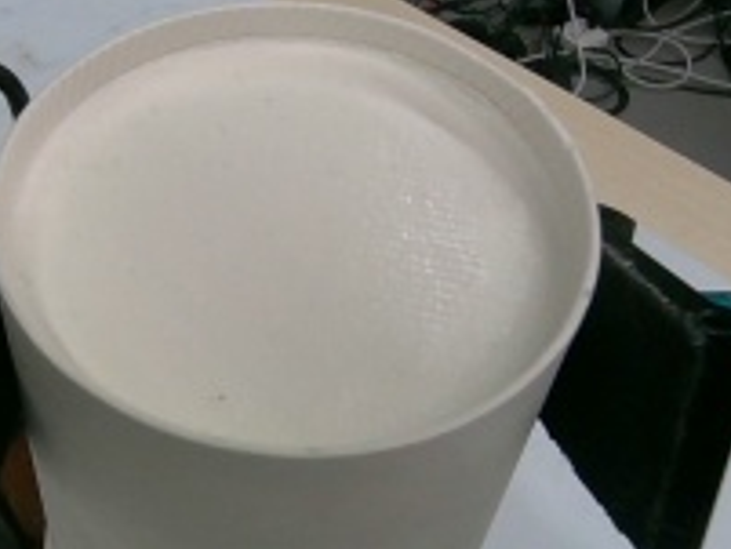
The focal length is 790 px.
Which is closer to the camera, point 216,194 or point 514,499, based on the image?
point 216,194

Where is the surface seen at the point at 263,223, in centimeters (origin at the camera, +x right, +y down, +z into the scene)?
(-1.1, -0.6, 8.6)

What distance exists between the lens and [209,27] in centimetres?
9.9

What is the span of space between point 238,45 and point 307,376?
1.92 inches

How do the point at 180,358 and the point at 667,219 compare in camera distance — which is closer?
the point at 180,358

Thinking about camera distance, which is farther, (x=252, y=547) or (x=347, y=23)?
(x=347, y=23)

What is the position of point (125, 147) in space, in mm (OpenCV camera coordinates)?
(-28, -15, 90)

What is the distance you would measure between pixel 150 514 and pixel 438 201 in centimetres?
4.5

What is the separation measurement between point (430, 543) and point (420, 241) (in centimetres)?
3.1

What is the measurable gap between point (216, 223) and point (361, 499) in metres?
0.033

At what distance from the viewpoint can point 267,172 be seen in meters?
0.090

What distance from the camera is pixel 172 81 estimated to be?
0.097 m

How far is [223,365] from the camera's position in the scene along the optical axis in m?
0.074

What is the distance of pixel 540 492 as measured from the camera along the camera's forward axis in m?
0.278

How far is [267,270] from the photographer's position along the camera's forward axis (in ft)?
0.268

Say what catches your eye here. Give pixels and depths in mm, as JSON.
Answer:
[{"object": "top cup", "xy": [292, 347], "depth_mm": 77}]

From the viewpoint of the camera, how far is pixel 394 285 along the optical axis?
0.272ft

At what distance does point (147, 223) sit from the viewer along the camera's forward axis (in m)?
0.083
